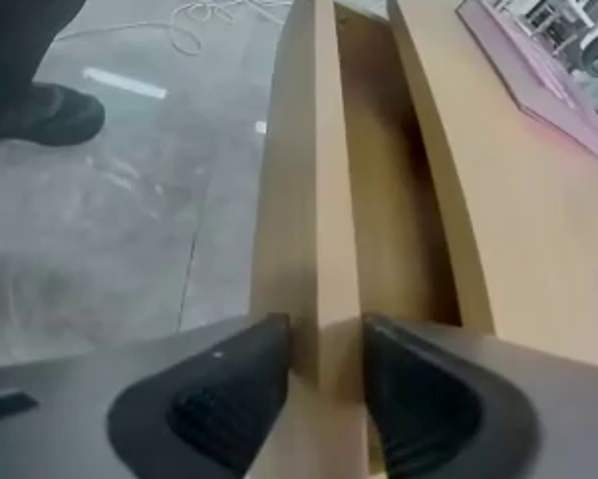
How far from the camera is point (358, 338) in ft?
0.36

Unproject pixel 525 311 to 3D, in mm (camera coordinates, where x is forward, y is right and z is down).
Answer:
(116, 100, 37)

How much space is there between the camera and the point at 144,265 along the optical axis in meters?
0.49

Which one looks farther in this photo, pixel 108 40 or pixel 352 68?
pixel 108 40

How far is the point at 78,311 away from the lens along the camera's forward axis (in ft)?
1.42

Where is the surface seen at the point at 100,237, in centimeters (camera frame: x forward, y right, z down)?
(47.7, -34.2, 1.0)

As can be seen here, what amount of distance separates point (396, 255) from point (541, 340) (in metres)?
0.10

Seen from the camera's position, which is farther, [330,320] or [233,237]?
[233,237]

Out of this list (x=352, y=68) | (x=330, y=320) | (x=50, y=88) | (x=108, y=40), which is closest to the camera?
(x=330, y=320)

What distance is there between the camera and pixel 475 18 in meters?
0.23

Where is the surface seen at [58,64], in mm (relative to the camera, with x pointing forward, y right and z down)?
(508, -568, -360)

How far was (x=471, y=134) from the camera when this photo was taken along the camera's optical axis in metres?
0.15

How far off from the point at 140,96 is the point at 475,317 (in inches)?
28.05

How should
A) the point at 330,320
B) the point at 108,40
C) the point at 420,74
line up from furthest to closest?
the point at 108,40
the point at 420,74
the point at 330,320

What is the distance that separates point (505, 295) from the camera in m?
0.11

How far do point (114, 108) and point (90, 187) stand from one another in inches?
7.43

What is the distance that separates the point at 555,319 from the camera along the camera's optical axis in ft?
0.41

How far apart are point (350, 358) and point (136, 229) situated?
0.51 metres

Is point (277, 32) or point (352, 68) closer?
point (352, 68)

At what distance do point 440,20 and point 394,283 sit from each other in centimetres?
23.6

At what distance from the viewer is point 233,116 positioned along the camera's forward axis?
648 mm

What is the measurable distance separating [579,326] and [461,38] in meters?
0.25

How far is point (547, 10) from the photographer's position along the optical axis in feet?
6.49
